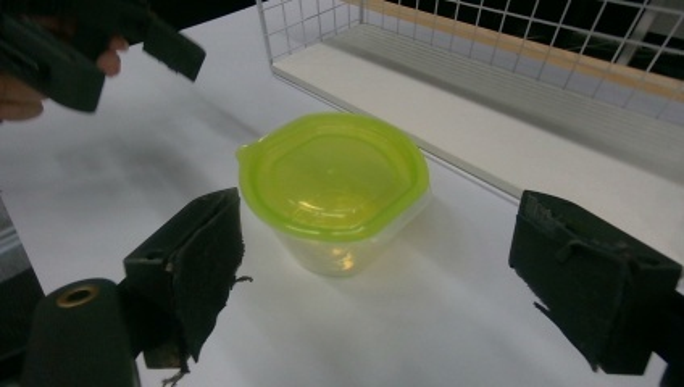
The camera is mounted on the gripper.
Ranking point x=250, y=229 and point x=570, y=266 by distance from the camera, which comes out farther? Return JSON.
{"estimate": "point x=250, y=229"}

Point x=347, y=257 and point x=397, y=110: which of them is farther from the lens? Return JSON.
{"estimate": "point x=397, y=110"}

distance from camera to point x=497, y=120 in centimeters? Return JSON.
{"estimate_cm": 30.6}

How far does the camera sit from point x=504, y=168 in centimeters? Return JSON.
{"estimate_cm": 26.5}

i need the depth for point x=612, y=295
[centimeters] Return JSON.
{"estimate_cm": 6.4}

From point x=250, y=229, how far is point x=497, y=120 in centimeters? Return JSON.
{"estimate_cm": 22.8}

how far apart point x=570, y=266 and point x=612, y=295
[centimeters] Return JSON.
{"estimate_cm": 1.0}

